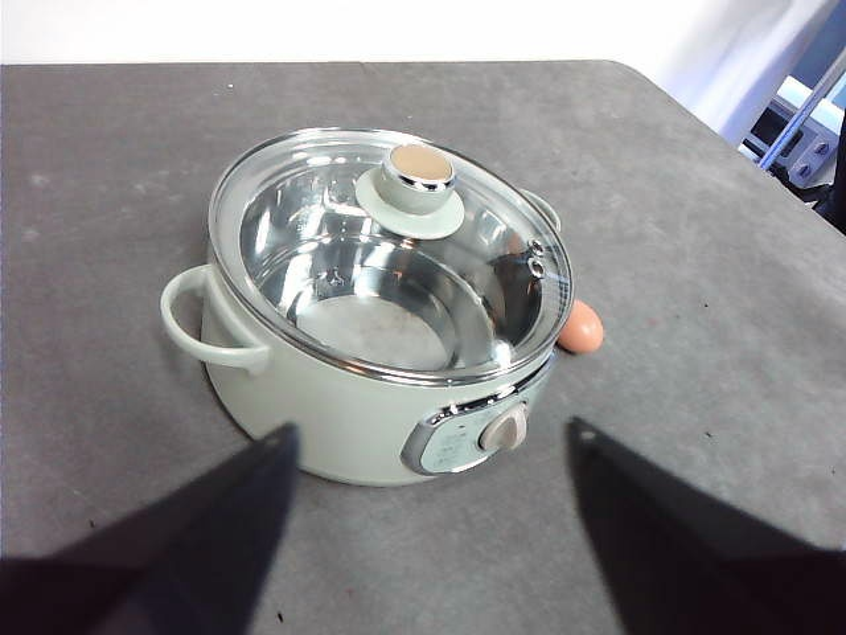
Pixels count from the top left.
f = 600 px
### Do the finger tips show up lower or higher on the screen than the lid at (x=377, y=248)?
lower

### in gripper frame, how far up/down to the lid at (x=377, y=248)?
down 4.3 cm

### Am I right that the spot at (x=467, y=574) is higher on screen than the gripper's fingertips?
no

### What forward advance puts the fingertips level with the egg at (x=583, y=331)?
approximately 38.8 cm

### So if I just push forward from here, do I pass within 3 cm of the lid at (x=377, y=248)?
no

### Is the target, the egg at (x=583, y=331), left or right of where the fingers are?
right

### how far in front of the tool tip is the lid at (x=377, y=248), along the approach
approximately 35.2 cm

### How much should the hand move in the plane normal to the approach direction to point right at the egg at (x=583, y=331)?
right 13.6 cm, down 12.9 cm

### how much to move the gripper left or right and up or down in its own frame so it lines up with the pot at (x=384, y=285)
left 4.1 cm, down 7.7 cm

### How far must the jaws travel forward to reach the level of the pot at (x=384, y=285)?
approximately 36.3 cm

